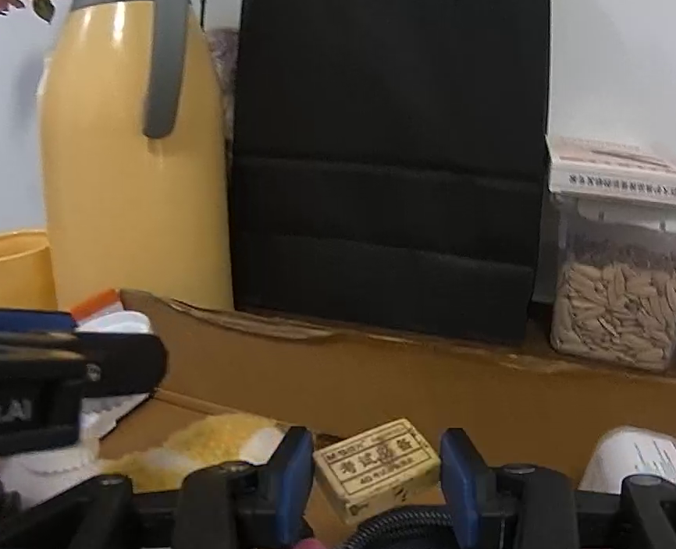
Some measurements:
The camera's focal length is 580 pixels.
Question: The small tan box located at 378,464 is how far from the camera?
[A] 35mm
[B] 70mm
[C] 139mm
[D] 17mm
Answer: [C] 139mm

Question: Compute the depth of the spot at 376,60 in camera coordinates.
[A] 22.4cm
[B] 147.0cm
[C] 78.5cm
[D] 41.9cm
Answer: [D] 41.9cm

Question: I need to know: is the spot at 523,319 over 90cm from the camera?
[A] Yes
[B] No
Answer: [B] No

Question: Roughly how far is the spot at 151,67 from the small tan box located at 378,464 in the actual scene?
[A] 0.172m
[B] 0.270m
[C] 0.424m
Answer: [B] 0.270m

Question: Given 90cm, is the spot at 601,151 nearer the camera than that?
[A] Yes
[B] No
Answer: [A] Yes

